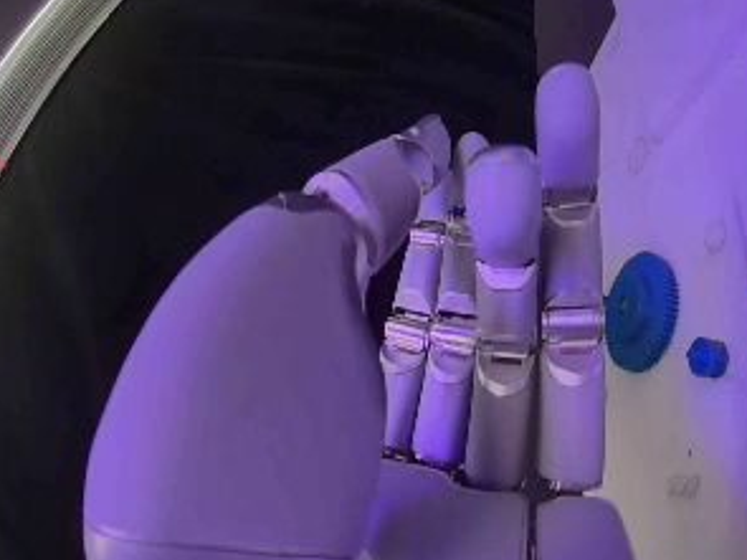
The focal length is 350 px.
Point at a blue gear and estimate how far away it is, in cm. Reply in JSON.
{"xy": [641, 312], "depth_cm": 15.2}
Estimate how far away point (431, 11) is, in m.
0.926
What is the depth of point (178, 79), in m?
0.996
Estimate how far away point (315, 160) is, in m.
0.795
